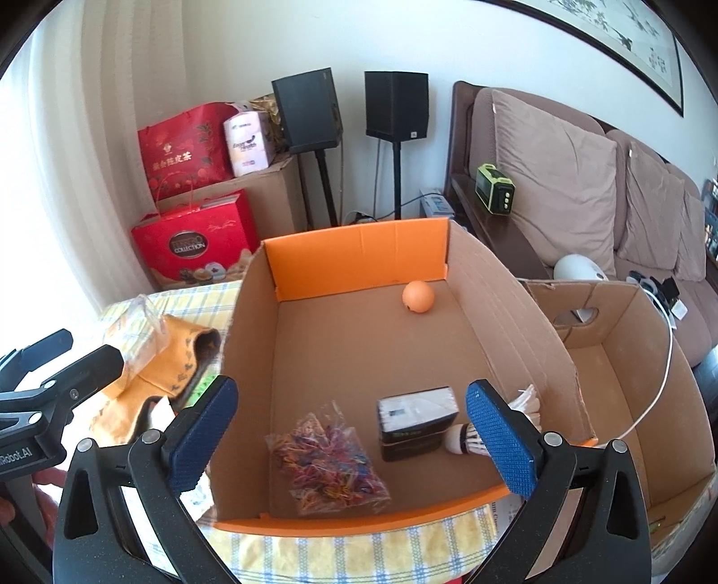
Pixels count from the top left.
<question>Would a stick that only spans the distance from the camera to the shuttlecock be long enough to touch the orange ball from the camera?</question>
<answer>no</answer>
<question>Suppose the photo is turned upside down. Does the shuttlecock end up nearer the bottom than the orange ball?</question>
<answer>no</answer>
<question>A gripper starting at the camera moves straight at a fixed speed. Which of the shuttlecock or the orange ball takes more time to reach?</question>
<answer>the orange ball</answer>
